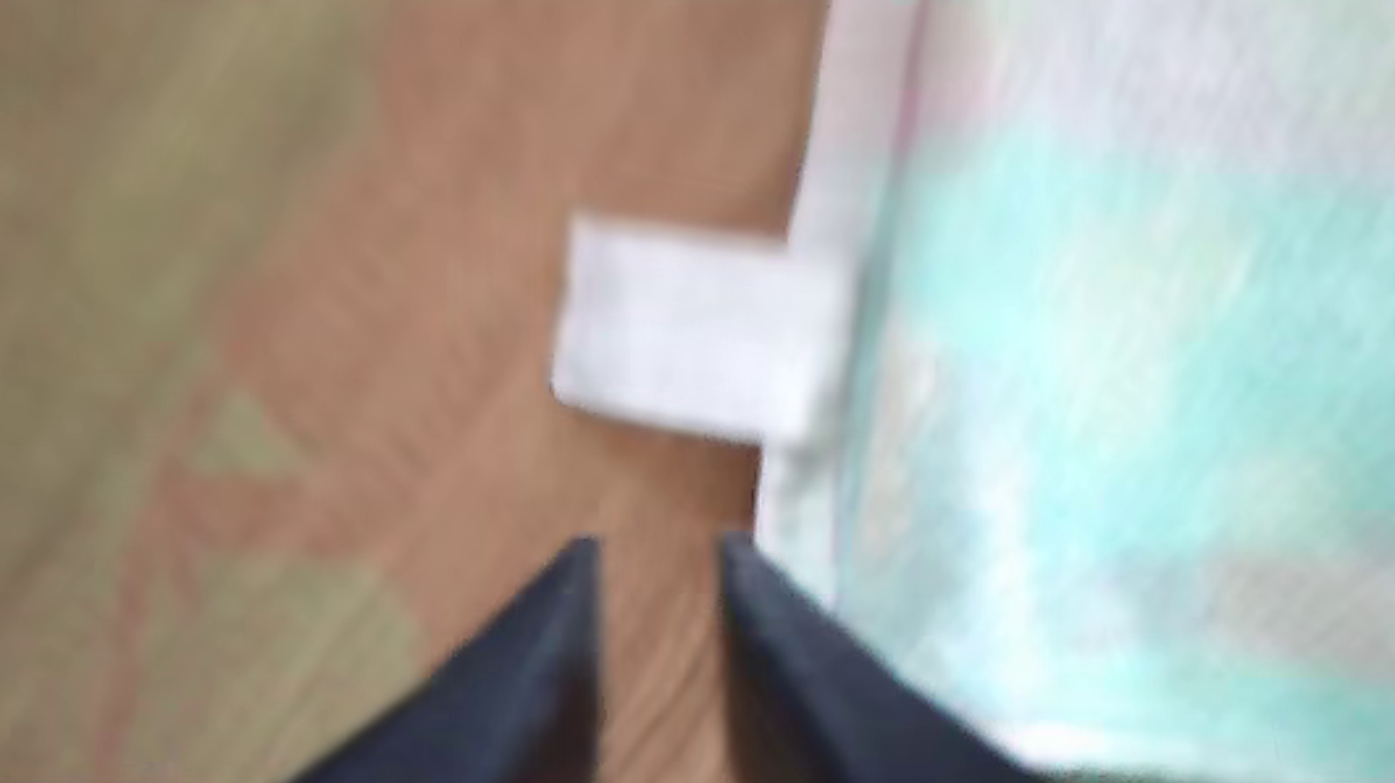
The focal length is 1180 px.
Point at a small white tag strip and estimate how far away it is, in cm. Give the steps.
Position in the image: (694, 332)
Opposite edges: (563, 313), (847, 353)
Apparent size = sqrt((847 - 563)^2 + (353 - 313)^2) = 287 px
Actual size ≈ 4.8 cm
Distance from the camera = focal length * actual size / apparent size = 1180 * 4.8 / 287 = 19.7 cm
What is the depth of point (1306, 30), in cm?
17.6
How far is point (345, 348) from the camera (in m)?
0.213
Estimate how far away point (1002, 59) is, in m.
0.188
